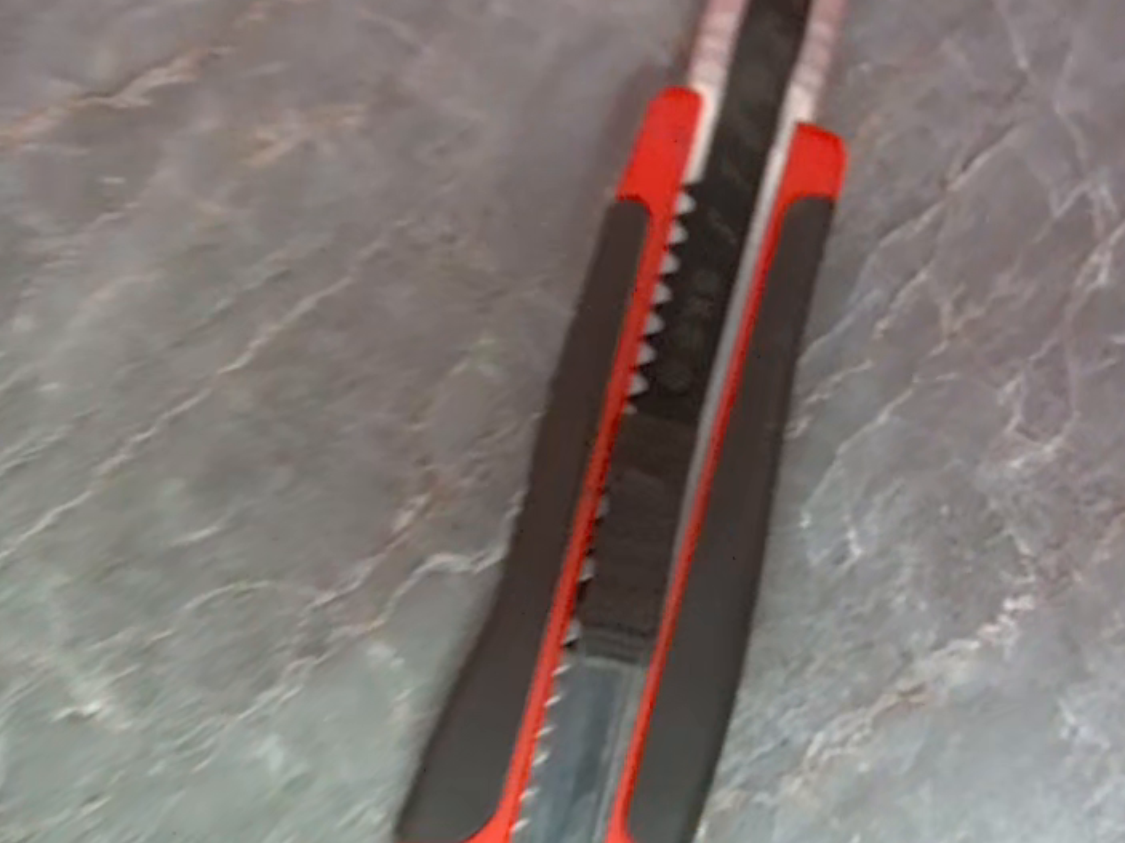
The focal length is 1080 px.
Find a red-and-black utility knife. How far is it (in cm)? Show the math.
Pixel: (586, 714)
Edges: (547, 409), (772, 486)
Size in pixels = √((772 − 547)² + (486 − 409)²) = 238 px
True size ≈ 3.3 cm
Depth = focal length × true size ÷ size in pixels = 1080 × 3.3 ÷ 238 = 15.0 cm
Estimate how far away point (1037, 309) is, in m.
0.16
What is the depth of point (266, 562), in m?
0.17
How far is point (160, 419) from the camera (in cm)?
16.5
